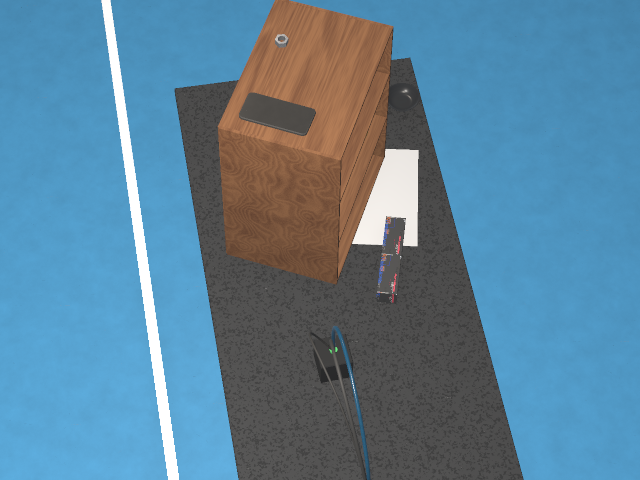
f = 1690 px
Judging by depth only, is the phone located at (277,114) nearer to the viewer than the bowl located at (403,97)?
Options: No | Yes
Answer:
Yes
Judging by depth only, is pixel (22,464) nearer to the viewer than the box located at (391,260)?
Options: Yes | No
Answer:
No
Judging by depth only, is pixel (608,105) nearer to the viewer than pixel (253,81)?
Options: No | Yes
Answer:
No
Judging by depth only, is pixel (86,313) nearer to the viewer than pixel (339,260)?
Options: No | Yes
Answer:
No
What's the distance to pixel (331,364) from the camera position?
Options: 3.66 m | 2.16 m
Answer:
3.66 m
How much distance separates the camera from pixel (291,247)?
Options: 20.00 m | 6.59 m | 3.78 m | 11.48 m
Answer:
3.78 m
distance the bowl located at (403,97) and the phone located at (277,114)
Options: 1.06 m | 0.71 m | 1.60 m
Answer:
0.71 m
